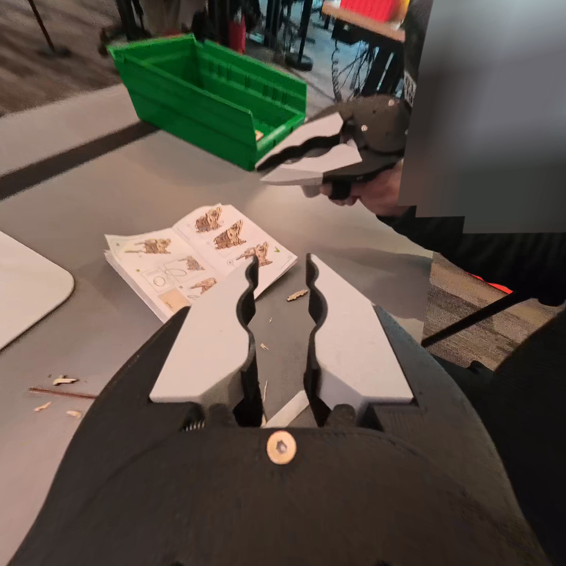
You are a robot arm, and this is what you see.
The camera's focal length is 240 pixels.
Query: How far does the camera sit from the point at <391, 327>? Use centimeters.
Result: About 8.4 cm.
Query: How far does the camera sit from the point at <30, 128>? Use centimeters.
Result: About 40.2 cm.
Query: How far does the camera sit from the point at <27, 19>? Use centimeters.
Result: About 229.9 cm.
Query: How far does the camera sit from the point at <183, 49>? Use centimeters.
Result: About 50.2 cm.
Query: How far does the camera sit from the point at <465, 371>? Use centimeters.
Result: About 34.0 cm.
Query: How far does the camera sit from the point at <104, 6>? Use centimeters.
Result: About 290.5 cm.
